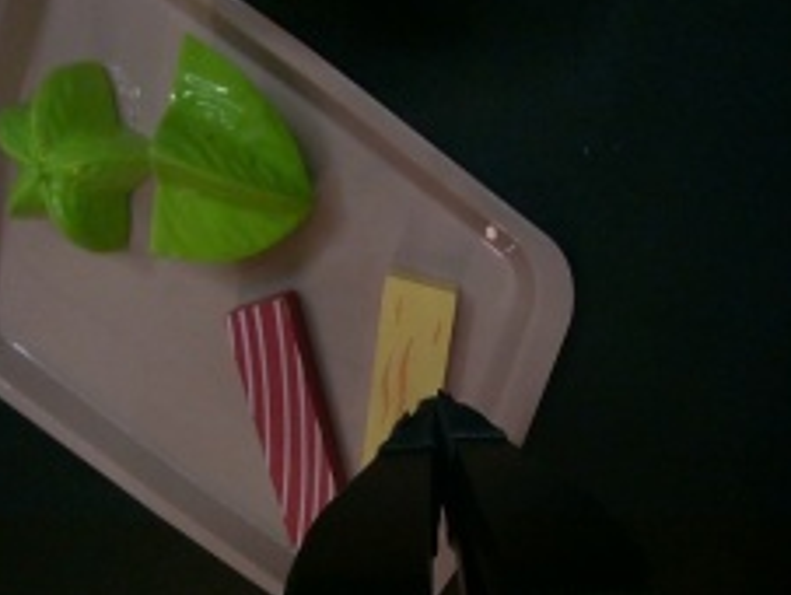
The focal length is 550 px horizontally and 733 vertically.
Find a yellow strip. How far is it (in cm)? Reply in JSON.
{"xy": [411, 351], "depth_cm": 19.2}
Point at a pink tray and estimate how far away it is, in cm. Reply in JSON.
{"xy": [103, 334], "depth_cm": 21.9}
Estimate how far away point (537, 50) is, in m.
0.17
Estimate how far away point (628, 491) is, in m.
0.20
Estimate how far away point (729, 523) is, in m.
0.20
